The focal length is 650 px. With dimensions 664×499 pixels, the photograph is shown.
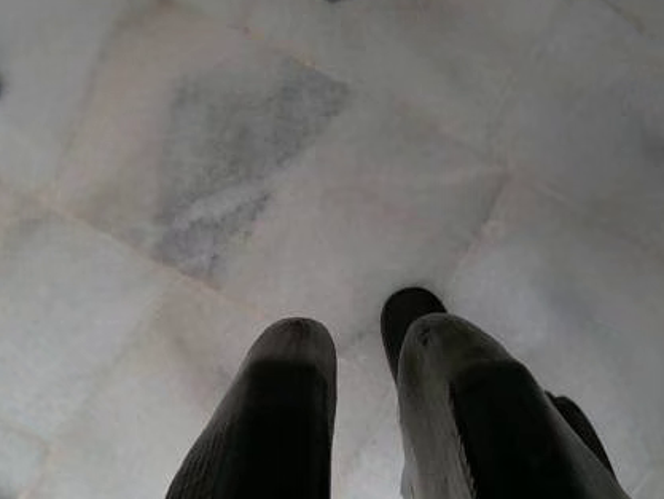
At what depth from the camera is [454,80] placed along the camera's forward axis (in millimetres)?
685

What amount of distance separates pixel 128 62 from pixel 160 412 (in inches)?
15.07

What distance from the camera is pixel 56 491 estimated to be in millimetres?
682

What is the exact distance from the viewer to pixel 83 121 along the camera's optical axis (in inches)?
27.99

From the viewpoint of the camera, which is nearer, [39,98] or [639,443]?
[639,443]

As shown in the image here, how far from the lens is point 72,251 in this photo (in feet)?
2.297

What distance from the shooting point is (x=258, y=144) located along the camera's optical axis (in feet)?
2.273

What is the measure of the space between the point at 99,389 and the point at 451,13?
0.551 meters

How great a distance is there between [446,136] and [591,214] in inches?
6.61

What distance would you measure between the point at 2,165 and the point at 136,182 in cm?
15.8

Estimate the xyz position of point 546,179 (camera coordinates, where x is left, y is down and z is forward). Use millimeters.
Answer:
(-221, -71, 668)

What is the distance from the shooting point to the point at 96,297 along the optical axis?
0.694 m

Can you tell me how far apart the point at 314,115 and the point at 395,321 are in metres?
0.234

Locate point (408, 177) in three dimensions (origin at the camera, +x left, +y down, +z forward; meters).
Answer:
(-0.079, -0.074, 0.679)

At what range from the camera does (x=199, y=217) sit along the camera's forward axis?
69.1 centimetres

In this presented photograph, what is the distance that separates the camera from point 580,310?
0.652 meters

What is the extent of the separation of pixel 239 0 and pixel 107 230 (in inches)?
11.29

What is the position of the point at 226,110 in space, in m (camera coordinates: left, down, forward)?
(0.113, -0.148, 0.698)

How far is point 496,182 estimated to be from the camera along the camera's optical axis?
2.204 feet
